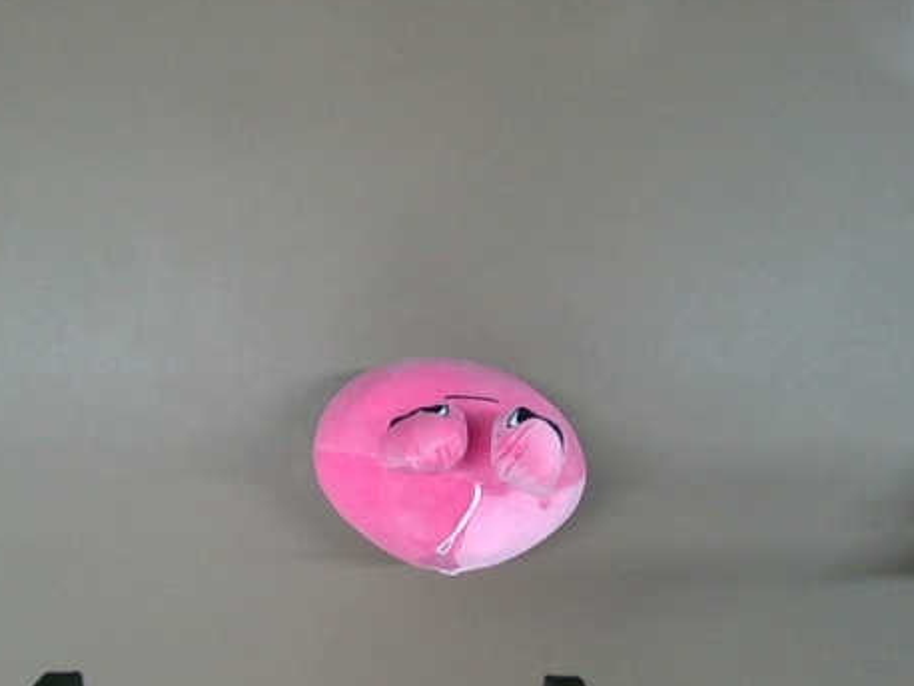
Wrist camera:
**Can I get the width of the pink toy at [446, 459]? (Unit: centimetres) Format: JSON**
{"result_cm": 16.8}

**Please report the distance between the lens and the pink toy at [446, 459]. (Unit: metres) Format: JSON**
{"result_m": 0.441}

